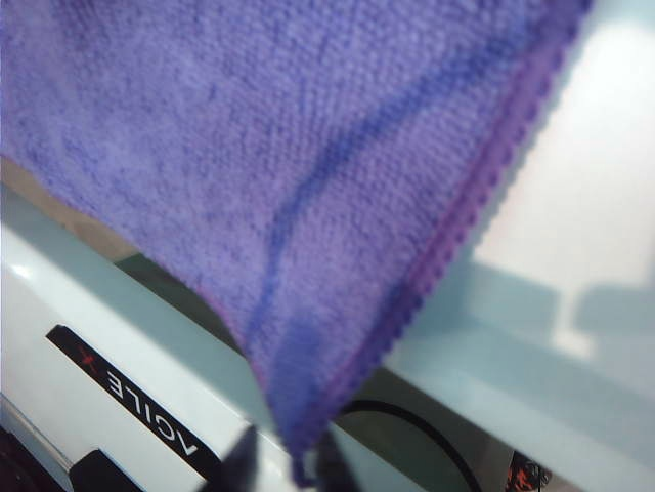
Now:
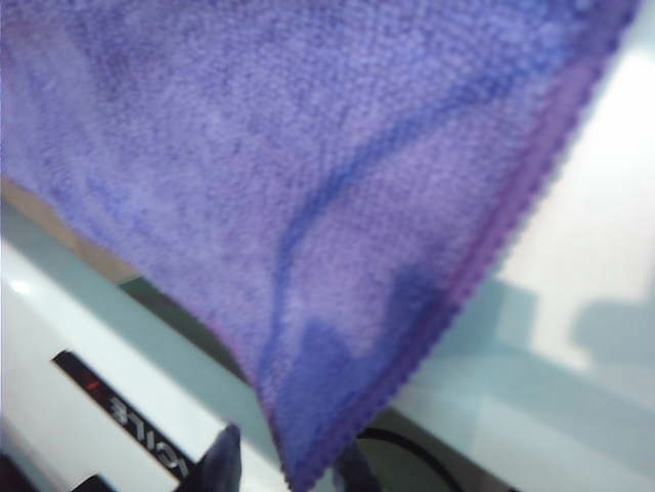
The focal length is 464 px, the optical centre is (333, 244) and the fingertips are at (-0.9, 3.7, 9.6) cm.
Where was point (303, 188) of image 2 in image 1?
[283, 134]
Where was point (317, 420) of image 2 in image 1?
[310, 380]
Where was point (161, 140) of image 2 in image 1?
[134, 92]
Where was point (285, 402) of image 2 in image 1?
[276, 364]
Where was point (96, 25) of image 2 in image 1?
out of view
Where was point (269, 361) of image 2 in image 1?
[258, 323]
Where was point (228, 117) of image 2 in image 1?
[201, 59]
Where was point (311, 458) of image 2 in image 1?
[306, 419]
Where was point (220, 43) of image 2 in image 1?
out of view
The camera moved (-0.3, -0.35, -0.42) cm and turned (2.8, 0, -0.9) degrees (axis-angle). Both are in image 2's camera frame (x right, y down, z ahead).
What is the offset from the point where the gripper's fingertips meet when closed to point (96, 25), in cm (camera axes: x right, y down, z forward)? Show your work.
Match in image 1: out of view, so can't triangulate
Estimated depth: about 10.0 cm
Right of the camera = (x - centre x) * depth / focal length = (96 - 333) * 10.0 / 464 = -5.1 cm
Down from the camera = (y - centre y) * depth / focal length = (25 - 244) * 10.0 / 464 = -4.7 cm
From the fingertips = (right, down, depth) - fingertips = (-5.1, -4.7, 10.0) - (-0.9, 3.7, 9.6) = (-4.2, -8.4, 0.4) cm
Between the fingers? no
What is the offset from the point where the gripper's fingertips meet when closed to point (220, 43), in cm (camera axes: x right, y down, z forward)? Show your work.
Match in image 1: out of view, so can't triangulate
Estimated depth: about 8.9 cm
Right of the camera = (x - centre x) * depth / focal length = (220 - 333) * 8.9 / 464 = -2.2 cm
Down from the camera = (y - centre y) * depth / focal length = (43 - 244) * 8.9 / 464 = -3.9 cm
From the fingertips = (right, down, depth) - fingertips = (-2.2, -3.9, 8.9) - (-0.9, 3.7, 9.6) = (-1.3, -7.6, -0.7) cm
Between the fingers? no
